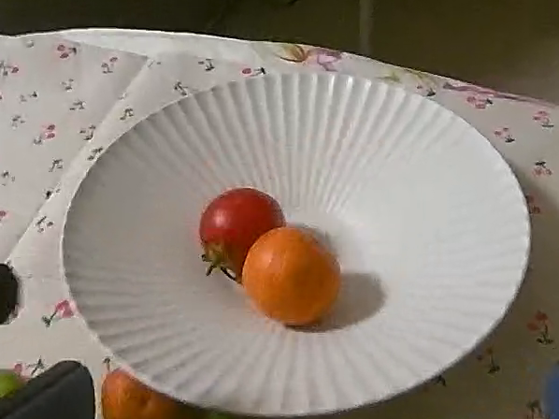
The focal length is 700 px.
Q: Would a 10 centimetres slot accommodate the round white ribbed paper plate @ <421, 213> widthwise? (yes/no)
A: no
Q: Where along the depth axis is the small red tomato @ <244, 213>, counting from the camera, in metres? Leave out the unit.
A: 0.312
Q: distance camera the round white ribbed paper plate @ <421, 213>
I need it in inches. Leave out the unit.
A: 13.2
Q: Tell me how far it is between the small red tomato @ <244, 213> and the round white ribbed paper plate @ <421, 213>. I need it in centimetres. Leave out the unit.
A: 8.6
